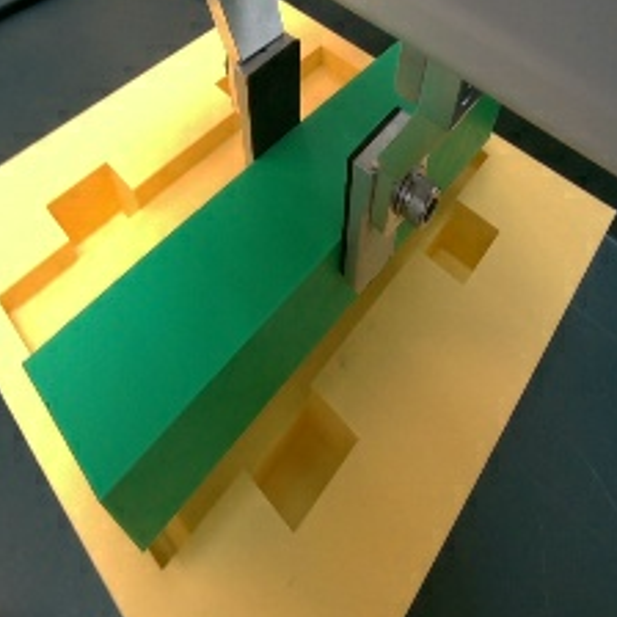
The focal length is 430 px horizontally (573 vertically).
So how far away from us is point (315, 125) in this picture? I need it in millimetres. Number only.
149

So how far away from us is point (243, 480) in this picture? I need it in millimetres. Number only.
141

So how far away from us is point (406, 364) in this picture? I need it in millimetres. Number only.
163

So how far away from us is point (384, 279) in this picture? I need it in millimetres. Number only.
193

